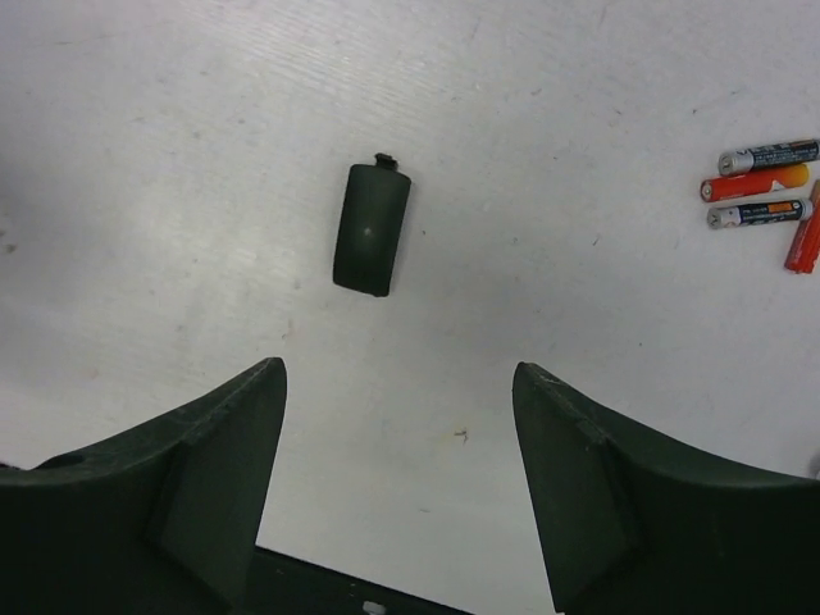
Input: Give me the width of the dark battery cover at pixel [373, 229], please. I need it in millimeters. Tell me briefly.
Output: The dark battery cover at pixel [373, 229] measures 26 mm across.
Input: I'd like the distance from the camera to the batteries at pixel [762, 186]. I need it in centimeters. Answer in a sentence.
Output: From the lens, the batteries at pixel [762, 186] is about 21.7 cm away.
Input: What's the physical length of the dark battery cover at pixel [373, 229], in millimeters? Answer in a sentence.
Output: The true length of the dark battery cover at pixel [373, 229], not its pixel size, is 60 mm.
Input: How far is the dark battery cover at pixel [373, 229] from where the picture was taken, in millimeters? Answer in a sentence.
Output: The camera sees the dark battery cover at pixel [373, 229] at a depth of 217 mm.
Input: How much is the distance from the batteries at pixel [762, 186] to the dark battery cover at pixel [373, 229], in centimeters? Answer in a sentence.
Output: The real-world distance between the batteries at pixel [762, 186] and the dark battery cover at pixel [373, 229] is approximately 17.1 cm.
